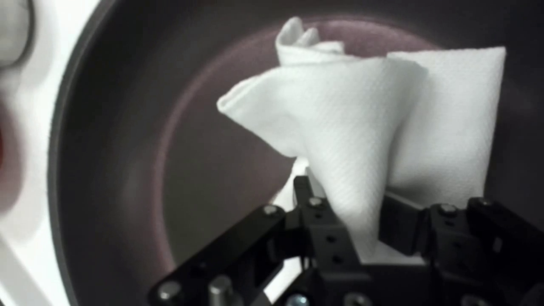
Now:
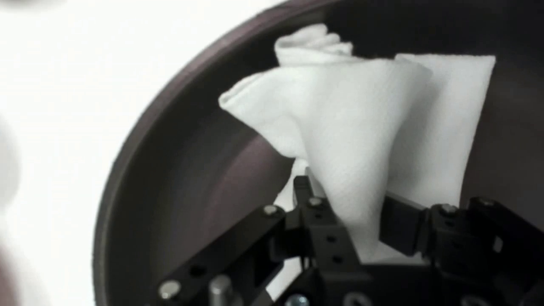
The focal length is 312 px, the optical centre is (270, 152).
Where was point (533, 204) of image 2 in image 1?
hidden
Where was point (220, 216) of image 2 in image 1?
[199, 149]
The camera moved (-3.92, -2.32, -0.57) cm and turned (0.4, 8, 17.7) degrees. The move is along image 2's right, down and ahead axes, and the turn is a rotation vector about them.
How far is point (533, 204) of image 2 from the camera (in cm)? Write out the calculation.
Match in image 1: hidden, so can't triangulate
Estimated depth ≈ 17.2 cm
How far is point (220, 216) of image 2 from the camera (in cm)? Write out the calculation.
Match in image 1: (199, 149)
Lens distortion: small
With the camera's turn undone = (199, 149) rotated by (-0.4, -8, -17.7) degrees = (155, 181)
Shift in x = 155 − 220 = -65 px
Pixels from centre = 155 − 270 = -115 px
Depth = (focal length × move right − pixels from centre × move ahead) / shift = (312 × (-3.92) − (-115) × (-0.57)) / (-65) = (-1223.04 − 65.55) / (-65) = -1288.59 / (-65) = 19.8 cm
